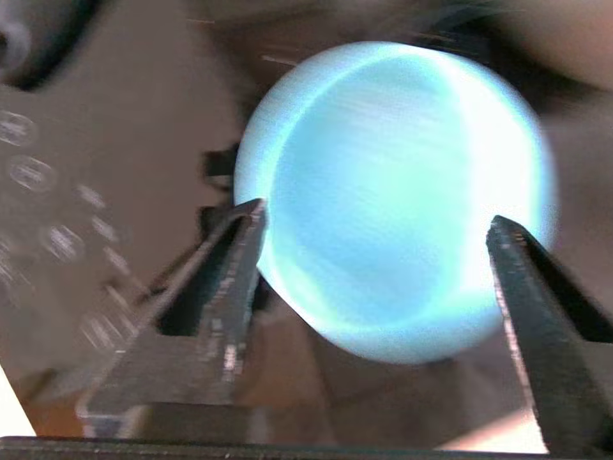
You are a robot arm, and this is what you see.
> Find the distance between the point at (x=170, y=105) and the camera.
0.198m
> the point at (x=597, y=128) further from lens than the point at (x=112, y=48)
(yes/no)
Yes
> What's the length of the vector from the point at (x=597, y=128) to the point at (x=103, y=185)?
0.270m
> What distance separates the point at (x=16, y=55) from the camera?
0.176m
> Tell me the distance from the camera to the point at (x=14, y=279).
0.185m
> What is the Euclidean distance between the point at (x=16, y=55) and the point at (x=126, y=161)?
0.057m
